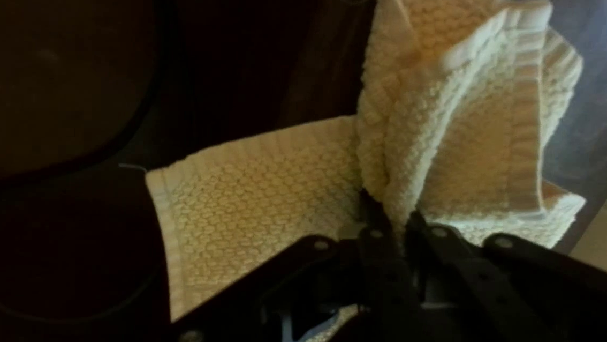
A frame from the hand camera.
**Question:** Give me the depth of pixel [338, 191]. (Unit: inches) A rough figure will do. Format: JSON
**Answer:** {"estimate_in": 6}

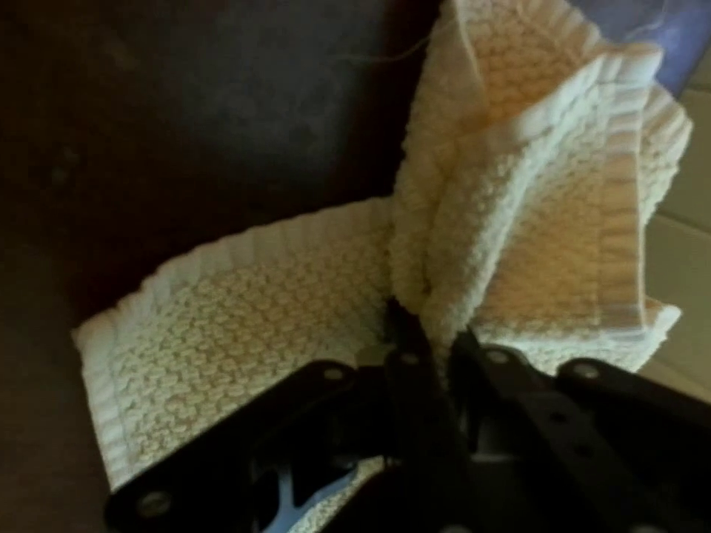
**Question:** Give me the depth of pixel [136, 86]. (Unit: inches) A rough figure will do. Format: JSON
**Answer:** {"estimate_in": 4}

